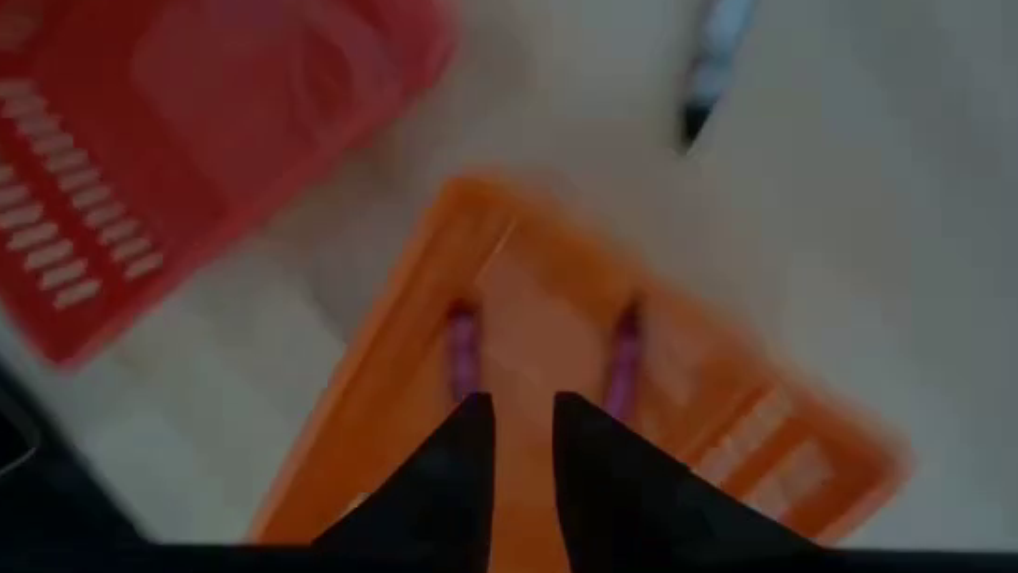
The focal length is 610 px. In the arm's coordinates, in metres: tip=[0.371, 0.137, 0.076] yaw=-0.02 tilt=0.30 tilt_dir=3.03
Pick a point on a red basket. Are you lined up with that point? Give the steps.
Red basket: pixel (111, 107)
Going straight down, the gripper lands at: (581, 291)
Error right in the picture ~ -0.162 m
Error up in the picture ~ 0.050 m
Picture right, in the arm's axes = (cos(yaw), sin(yaw)) = (cos(-0.02), sin(-0.02)) = (1.000, -0.020)
Picture up, in the arm's axes = (-sin(yaw), cos(yaw)) = (0.020, 1.000)
Move = error right * picture right + error up * picture up = -0.162 * (1.000, -0.020) + 0.050 * (0.020, 1.000) = (-0.161, 0.053) m
New position = tip + move = (0.371, 0.137) + (-0.161, 0.053) = (0.210, 0.190) m
Distance to move = sqrt((-0.161)**2 + 0.053**2) = 0.169 m
Lined up (within 0.02 m)? 0.169 >= 0.02, so no
